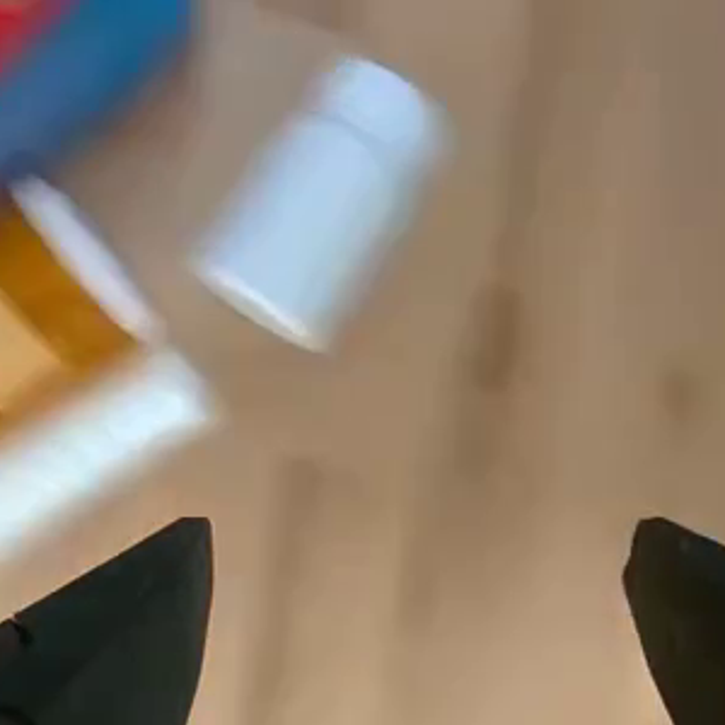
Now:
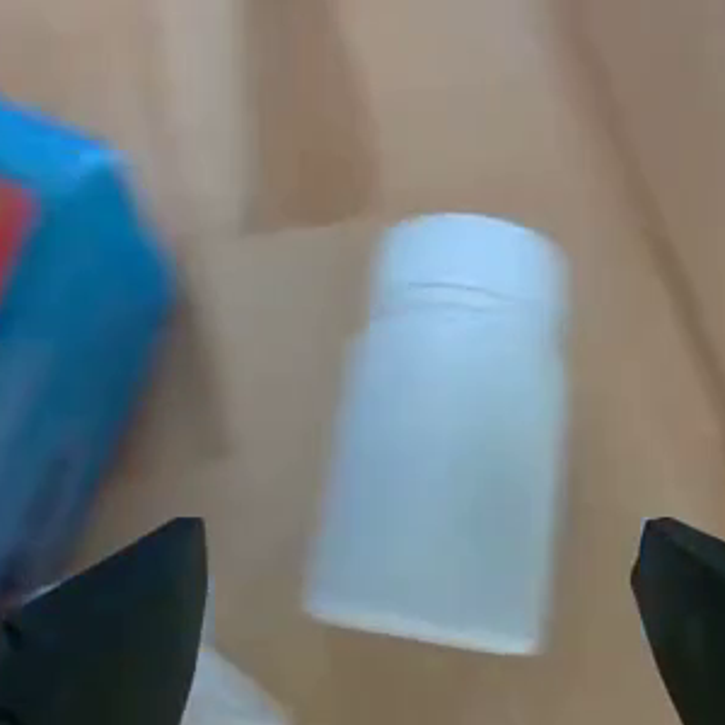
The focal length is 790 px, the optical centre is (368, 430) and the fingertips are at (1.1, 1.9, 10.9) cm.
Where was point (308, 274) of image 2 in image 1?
[287, 57]
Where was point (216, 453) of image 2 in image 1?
[171, 155]
